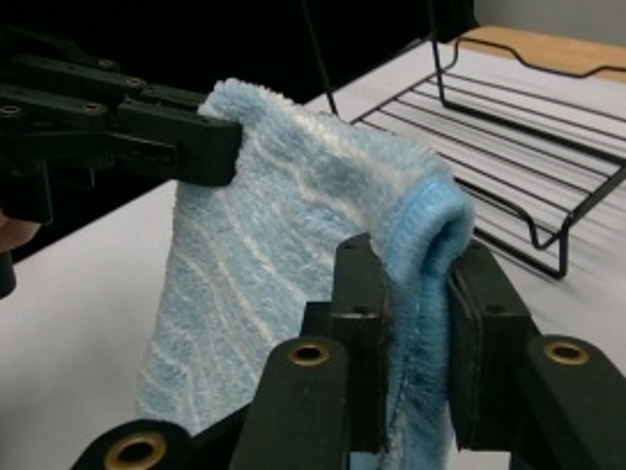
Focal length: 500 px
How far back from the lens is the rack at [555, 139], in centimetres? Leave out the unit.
34.7
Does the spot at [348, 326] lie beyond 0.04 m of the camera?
Yes.
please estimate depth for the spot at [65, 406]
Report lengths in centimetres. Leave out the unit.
30.1
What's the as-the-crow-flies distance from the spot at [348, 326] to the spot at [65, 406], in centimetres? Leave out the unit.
28.3
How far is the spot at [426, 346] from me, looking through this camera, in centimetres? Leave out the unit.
8.8
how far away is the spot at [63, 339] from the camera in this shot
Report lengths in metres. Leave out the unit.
0.347
